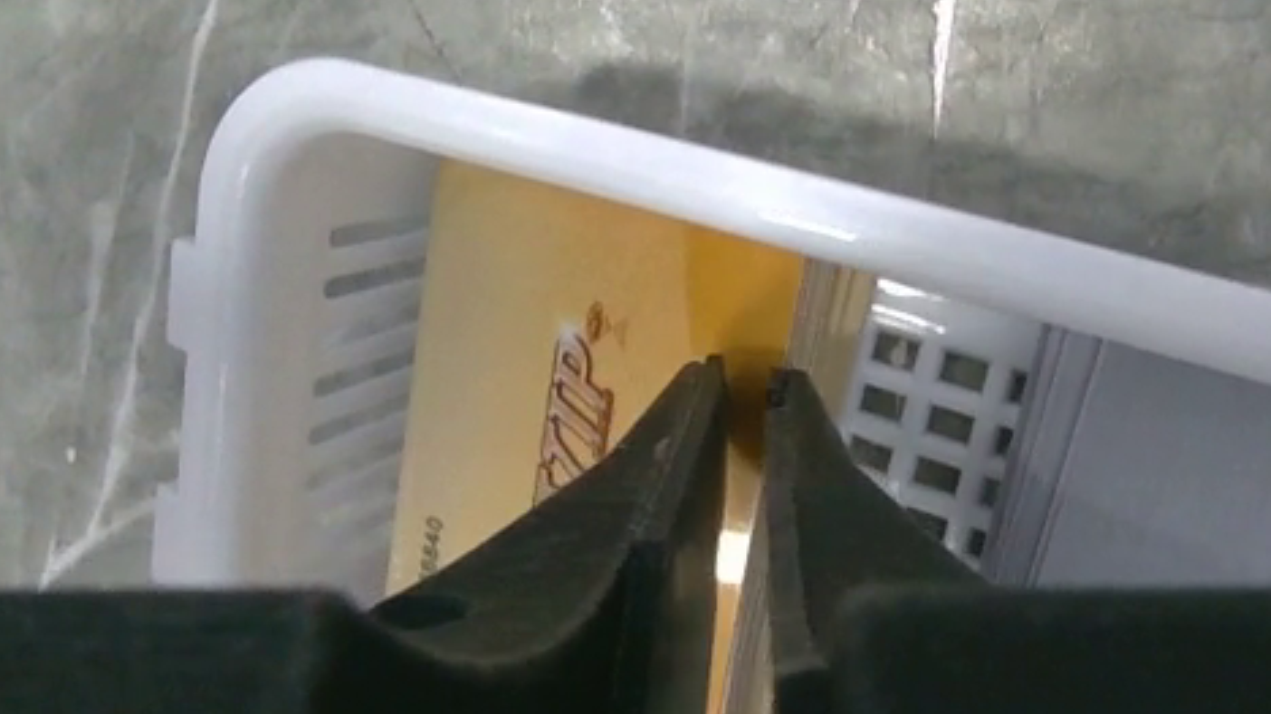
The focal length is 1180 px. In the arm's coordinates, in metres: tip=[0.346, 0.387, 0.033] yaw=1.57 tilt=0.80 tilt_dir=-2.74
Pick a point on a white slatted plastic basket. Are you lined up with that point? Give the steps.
White slatted plastic basket: pixel (297, 267)
Going straight down, the gripper lands at: (800, 354)
Gap right in the picture ≈ -0.054 m
Gap up in the picture ≈ 0.015 m
Picture right, in the arm's axes = (cos(yaw), sin(yaw)) = (cos(1.57), sin(1.57)) = (0.001, 1.000)
Picture up, in the arm's axes = (-sin(yaw), cos(yaw)) = (-1.000, 0.001)
Move = gap right × picture right + gap up × picture up = -0.054 × (0.001, 1.000) + 0.015 × (-1.000, 0.001) = (-0.015, -0.054) m
Target = tip + move = (0.346, 0.387) + (-0.015, -0.054) = (0.331, 0.333) m
Length of the move = √((-0.015)² + (-0.054)²) = 0.056 m
Lined up (within 0.02 m)? 0.056 ≥ 0.02, so no
